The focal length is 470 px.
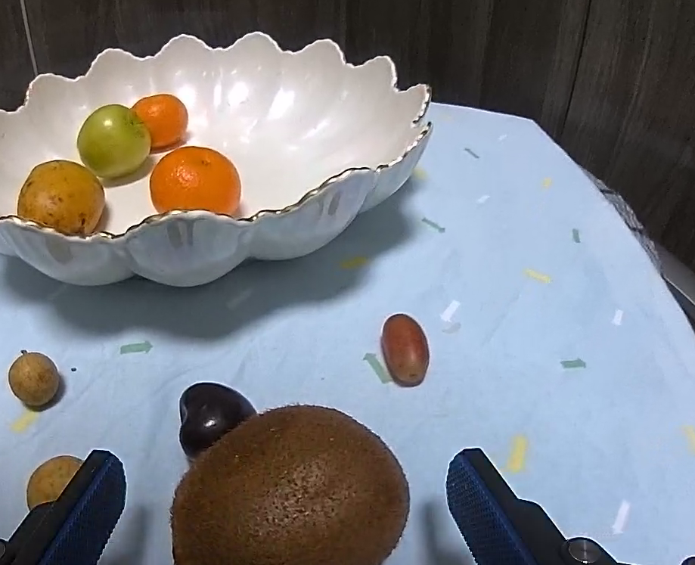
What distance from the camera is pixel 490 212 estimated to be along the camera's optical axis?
278 millimetres

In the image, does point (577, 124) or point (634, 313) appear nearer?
point (634, 313)

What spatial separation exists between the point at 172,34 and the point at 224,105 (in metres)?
0.273

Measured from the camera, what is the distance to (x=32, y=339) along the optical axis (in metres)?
0.178

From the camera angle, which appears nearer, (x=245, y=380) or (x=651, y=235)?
(x=245, y=380)

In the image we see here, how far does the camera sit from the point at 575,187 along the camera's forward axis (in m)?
0.311

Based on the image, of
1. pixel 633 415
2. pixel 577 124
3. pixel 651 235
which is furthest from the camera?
pixel 577 124

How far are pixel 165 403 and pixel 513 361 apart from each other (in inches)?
5.64

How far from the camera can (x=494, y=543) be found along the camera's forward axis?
84mm

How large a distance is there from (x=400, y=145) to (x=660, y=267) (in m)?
0.203

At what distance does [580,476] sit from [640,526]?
33 millimetres

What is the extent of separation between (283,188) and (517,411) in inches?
7.20

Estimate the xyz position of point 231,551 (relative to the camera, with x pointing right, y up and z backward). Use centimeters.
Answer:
(-2.4, -6.0, -8.9)

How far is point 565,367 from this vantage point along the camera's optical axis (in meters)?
0.187

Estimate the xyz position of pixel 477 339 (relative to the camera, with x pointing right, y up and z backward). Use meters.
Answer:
(0.057, -0.024, -0.198)

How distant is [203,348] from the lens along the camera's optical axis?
0.604ft

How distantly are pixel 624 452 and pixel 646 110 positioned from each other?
32.5 cm

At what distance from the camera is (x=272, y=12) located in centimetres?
56.3

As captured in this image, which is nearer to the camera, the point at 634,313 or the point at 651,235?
the point at 634,313

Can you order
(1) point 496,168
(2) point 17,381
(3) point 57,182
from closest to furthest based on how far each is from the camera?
(2) point 17,381
(3) point 57,182
(1) point 496,168

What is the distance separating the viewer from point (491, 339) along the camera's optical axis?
0.650ft

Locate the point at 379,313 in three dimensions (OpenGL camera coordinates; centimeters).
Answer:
(1.4, -1.4, -20.7)

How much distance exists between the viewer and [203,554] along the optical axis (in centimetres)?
9.0
